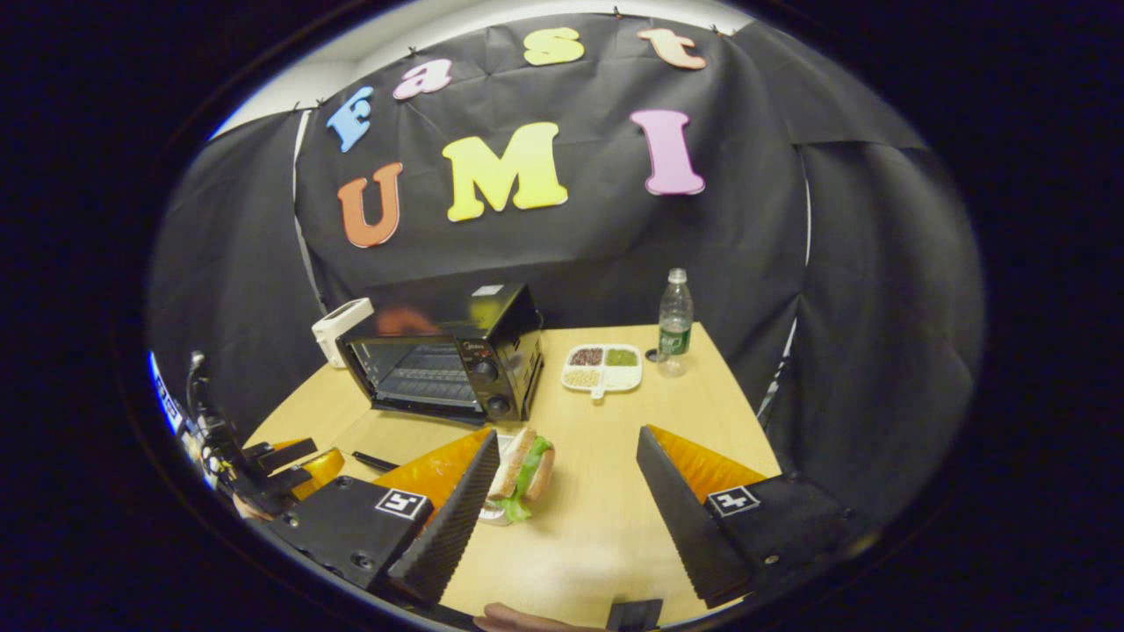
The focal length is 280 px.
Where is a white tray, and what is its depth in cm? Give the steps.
Position in the image: (610, 378)
Edges: (562, 372), (642, 372)
Size in the image = 642 - 562 = 80 px
Physical size ≈ 15.9 cm
Distance from the camera = focal length * physical size / size in the image = 280 * 15.9 / 80 = 55.6 cm
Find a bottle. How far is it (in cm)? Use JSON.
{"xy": [677, 305], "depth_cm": 46.7}
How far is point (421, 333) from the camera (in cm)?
39.7
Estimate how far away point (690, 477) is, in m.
0.09
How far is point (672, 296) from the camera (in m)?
0.47
